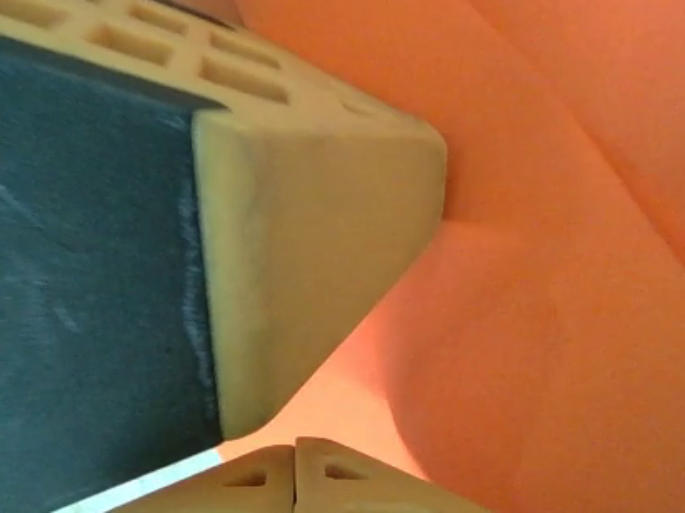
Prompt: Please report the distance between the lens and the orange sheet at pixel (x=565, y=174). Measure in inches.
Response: 3.2 inches

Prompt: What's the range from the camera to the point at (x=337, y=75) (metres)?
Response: 0.096 metres

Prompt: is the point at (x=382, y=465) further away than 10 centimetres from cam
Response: no

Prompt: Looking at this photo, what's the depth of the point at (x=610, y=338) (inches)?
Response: 3.3 inches

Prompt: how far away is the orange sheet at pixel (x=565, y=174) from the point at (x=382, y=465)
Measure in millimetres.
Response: 42 millimetres

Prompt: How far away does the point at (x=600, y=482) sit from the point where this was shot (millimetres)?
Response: 90 millimetres

